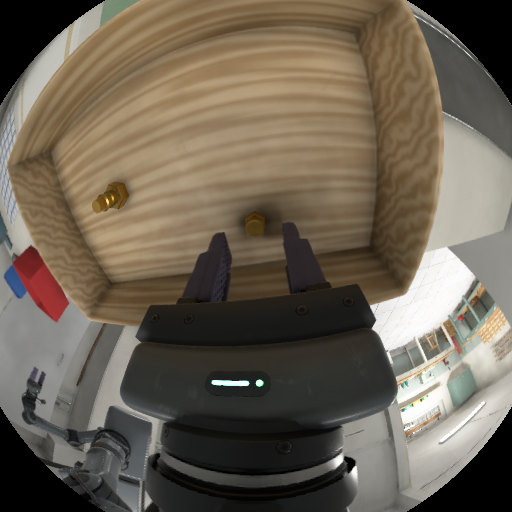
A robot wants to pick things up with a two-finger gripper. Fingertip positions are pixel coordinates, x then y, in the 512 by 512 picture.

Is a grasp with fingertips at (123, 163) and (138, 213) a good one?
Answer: No

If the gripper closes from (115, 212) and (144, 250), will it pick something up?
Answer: No

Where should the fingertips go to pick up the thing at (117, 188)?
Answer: [[103, 173], [129, 215]]

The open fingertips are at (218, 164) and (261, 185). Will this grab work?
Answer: No

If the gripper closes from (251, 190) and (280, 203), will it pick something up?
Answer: No

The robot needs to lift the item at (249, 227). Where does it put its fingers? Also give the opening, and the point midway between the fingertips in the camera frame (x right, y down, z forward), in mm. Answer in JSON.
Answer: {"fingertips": [[235, 220], [274, 222]], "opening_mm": 39, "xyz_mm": [-1, -35, 175]}

